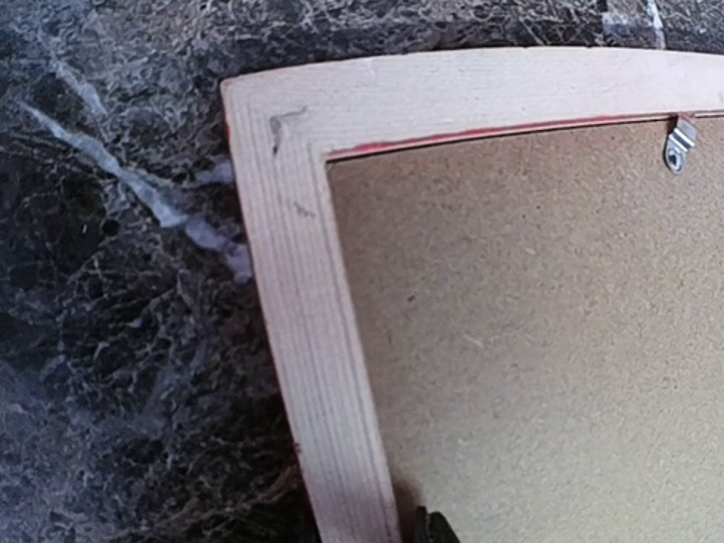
The depth of the point at [587, 489] is 10.8 cm.
Relative to the camera, the point at [298, 208] sits at a depth of 8.7 cm.
The camera sees the point at [605, 428] at a depth of 10.8 cm.
The Euclidean distance from the silver clip at [680, 143] to the point at [261, 512] measures 13.6 cm.
The point at [261, 512] lies at roughly 9.9 cm from the camera.
From the camera's viewpoint, the closer of the silver clip at [680, 143] and the point at [46, 444] is the point at [46, 444].
The depth at the point at [323, 114] is 8.7 cm.
Relative to the camera, the point at [478, 397] sits at a depth of 10.1 cm.
